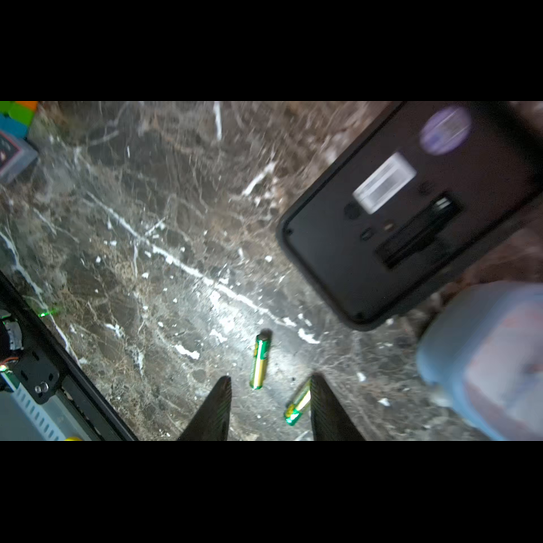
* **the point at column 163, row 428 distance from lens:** 231 millimeters
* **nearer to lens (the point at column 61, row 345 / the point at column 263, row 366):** The point at column 263, row 366
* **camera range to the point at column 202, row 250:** 197 millimeters
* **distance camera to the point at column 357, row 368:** 175 millimeters
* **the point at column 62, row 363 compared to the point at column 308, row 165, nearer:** The point at column 308, row 165
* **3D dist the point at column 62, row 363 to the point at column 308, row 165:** 379 millimeters
